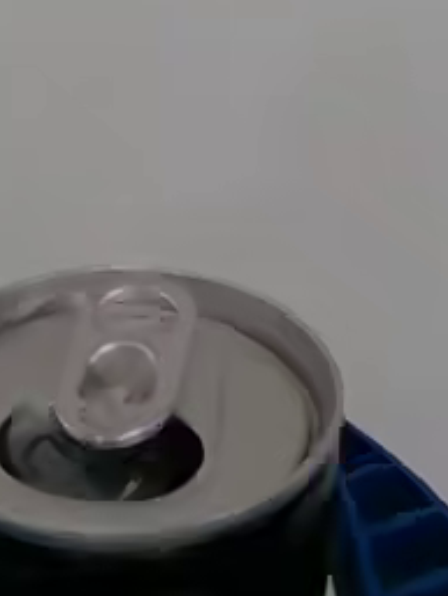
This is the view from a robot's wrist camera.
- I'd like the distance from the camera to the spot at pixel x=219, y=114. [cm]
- 21.6 cm
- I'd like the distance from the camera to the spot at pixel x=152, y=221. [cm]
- 22.9 cm
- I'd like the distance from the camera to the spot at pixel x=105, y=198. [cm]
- 22.8 cm
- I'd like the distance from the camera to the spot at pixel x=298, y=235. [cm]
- 22.5 cm
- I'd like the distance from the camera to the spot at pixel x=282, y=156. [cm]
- 21.8 cm
